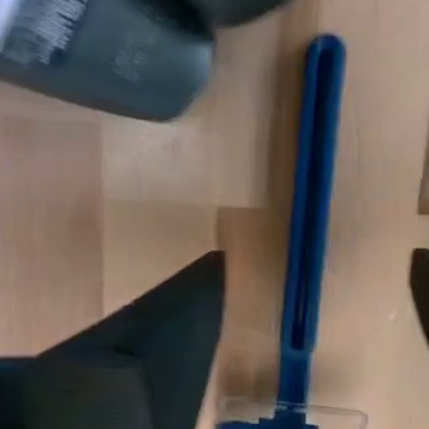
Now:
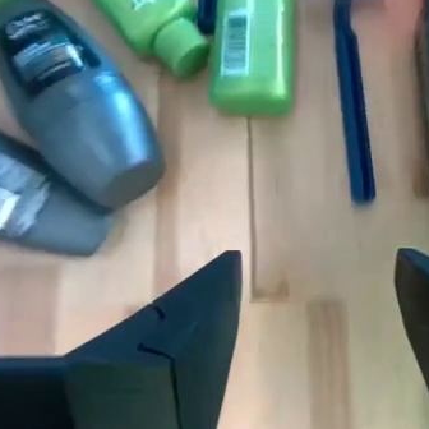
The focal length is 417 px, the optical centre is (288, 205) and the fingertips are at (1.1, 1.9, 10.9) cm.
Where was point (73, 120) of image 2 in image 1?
out of view
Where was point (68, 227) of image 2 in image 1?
[130, 55]
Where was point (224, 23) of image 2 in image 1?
out of view
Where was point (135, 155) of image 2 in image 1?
out of view
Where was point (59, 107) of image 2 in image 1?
out of view
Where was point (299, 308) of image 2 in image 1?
out of view
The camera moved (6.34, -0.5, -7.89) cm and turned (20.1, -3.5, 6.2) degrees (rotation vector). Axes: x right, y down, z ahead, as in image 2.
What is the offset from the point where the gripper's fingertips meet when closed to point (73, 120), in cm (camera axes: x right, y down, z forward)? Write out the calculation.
Match in image 1: out of view, so can't triangulate
Depth ≈ 15.5 cm
Right of the camera = (x - centre x) * depth / focal length = (73 - 288) * 15.5 / 417 = -8.0 cm
Down from the camera = (y - centre y) * depth / focal length = (120 - 205) * 15.5 / 417 = -3.2 cm
From the fingertips = (right, down, depth) - fingertips = (-8.0, -3.2, 15.5) - (1.1, 1.9, 10.9) = (-9.1, -5.1, 4.6) cm
Is that point where the fingertips would close? no
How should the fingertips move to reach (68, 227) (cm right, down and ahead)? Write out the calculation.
Match in image 1: (130, 55)
Lens distortion: small
Without the rotation = (130, 55) rotated by (-20.1, 3.5, -6.2) degrees = (160, 224)
Parallax in x = 160 - 68 = 92 px
Pixels from centre = 160 - 288 = -128 px
Depth = (focal length * move right - pixels from centre * move ahead) / parallax = (417 * 6.34 - (-128) * (-7.89)) / 92 = (2643.78 - 1009.92) / 92 = 1633.86 / 92 = 17.8 cm
Right of the camera = (x - centre x) * depth / focal length = (68 - 288) * 17.8 / 417 = -9.4 cm
Down from the camera = (y - centre y) * depth / focal length = (227 - 205) * 17.8 / 417 = 0.9 cm
From the fingertips = (right, down, depth) - fingertips = (-9.4, 0.9, 17.8) - (1.1, 1.9, 10.9) = (-10.5, -1.0, 6.9) cm
Is that point where the fingertips would close? no
